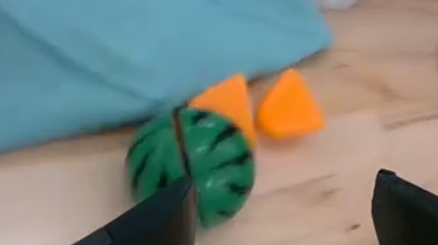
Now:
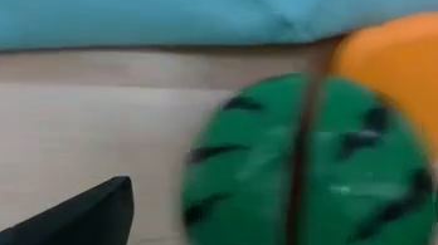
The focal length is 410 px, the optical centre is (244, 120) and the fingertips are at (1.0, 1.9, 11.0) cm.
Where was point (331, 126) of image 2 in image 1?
[188, 125]
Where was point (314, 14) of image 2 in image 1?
[169, 95]
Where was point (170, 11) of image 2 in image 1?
[93, 109]
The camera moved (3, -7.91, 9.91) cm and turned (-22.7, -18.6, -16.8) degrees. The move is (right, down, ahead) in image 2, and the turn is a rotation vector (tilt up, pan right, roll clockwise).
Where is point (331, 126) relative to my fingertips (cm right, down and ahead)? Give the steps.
In image 1: (188, 125)
Lens distortion: small
Without the rotation = (188, 125) rotated by (22.7, 18.6, 16.8) degrees = (350, -43)
Disparity in y = -43 - 126 = -169 px
Pixels from centre = -43 - 120 = -163 px
Depth = (focal length × move down - pixels from centre × move ahead) / disparity = (410 × (-7.91) - (-163) × 9.91) / (-169) = (-3243.1 - (-1615.33)) / (-169) = -1627.77 / (-169) = 9.6 cm
Right of the camera = (x - centre x) × depth / focal length = (331 - 244) × 9.6 / 410 = 2.0 cm
Down from the camera = (y - centre y) × depth / focal length = (126 - 120) × 9.6 / 410 = 0.1 cm
Offset = (right, down, depth) - fingertips = (2.0, 0.1, 9.6) - (1.0, 1.9, 11.0) = (1.0, -1.8, -1.4) cm
Is that point where the fingertips would close? no
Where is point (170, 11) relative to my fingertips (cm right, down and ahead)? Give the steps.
In image 1: (93, 109)
Lens distortion: small
Without the rotation = (93, 109) rotated by (22.7, 18.6, 16.8) degrees = (259, -85)
Disparity in y = -85 - 11 = -96 px
Pixels from centre = -85 - 120 = -205 px
Depth = (focal length × move down - pixels from centre × move ahead) / disparity = (410 × (-7.91) - (-205) × 9.91) / (-96) = (-3243.1 - (-2031.55)) / (-96) = -1211.55 / (-96) = 12.6 cm
Right of the camera = (x - centre x) × depth / focal length = (170 - 244) × 12.6 / 410 = -2.3 cm
Down from the camera = (y - centre y) × depth / focal length = (11 - 120) × 12.6 / 410 = -3.3 cm
Offset = (right, down, depth) - fingertips = (-2.3, -3.3, 12.6) - (1.0, 1.9, 11.0) = (-3.3, -5.2, 1.6) cm
Is that point where the fingertips would close? no
